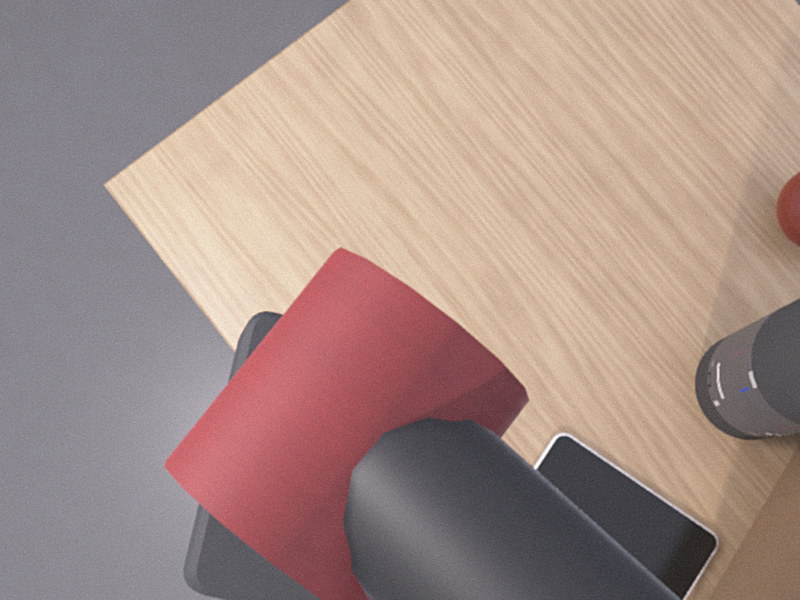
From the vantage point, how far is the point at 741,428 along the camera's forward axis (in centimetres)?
87.3

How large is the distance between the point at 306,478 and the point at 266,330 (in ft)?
0.535

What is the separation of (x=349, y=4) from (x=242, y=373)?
2.361 ft

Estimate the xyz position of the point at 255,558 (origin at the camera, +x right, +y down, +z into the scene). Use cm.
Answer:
(-5.6, 10.0, 44.0)

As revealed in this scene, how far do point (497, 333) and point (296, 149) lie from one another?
0.761 ft

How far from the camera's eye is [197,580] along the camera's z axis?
1.422 feet

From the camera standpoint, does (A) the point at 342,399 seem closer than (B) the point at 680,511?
Yes

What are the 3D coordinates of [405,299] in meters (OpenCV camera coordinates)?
(0.002, 0.000, 0.312)

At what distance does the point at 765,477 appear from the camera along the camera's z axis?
91.6 cm

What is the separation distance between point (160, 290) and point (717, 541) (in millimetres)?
931

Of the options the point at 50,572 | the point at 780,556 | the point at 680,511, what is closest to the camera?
the point at 780,556

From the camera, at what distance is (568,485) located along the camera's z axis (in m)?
0.908

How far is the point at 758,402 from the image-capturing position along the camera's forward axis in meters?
0.788

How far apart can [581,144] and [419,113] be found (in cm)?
14.1

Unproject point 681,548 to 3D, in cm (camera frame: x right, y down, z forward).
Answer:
(22.3, 19.7, 89.8)

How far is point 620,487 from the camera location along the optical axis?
2.976 feet

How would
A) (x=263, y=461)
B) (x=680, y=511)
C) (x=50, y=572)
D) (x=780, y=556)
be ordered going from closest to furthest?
(x=263, y=461) < (x=780, y=556) < (x=680, y=511) < (x=50, y=572)

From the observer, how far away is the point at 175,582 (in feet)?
4.989

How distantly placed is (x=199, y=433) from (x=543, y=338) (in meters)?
0.639

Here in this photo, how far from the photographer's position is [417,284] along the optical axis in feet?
3.104

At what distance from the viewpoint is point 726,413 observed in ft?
2.852

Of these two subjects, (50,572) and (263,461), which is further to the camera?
(50,572)

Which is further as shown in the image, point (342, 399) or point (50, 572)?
point (50, 572)
